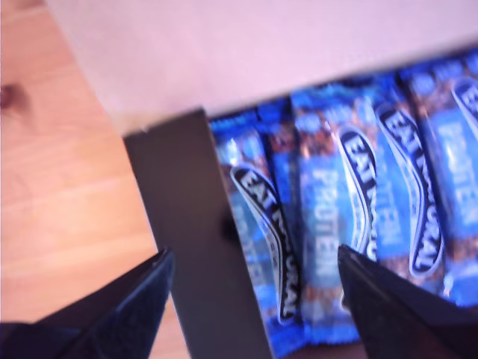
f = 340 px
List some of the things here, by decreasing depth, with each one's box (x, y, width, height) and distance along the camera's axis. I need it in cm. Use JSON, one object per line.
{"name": "blue protein bar", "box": [211, 121, 94, 237], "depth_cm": 18.3}
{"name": "blue protein bar", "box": [372, 76, 72, 218], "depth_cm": 18.0}
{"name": "blue protein bar", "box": [400, 49, 78, 257], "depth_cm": 17.5}
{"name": "blue protein bar", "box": [292, 84, 84, 260], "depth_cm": 16.1}
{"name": "open cardboard box", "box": [47, 0, 431, 359], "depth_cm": 14.2}

